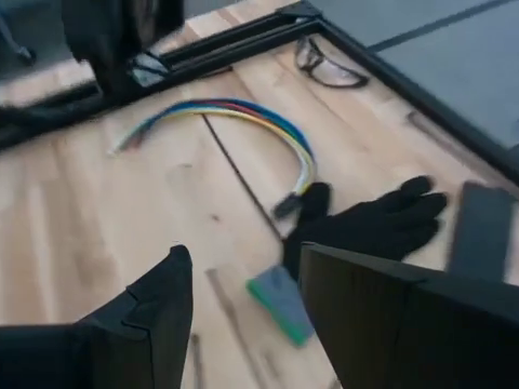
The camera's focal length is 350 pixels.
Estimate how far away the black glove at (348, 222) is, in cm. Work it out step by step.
Real size: about 16.8 cm
Edges: (290, 233), (445, 205)
Apparent size = sqrt((445 - 290)^2 + (233 - 205)^2) = 158 px
Distance from the camera = focal length * real size / apparent size = 350 * 16.8 / 158 = 37.2 cm
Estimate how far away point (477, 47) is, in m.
1.84
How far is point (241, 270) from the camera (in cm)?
38.2
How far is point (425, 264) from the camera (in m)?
0.36
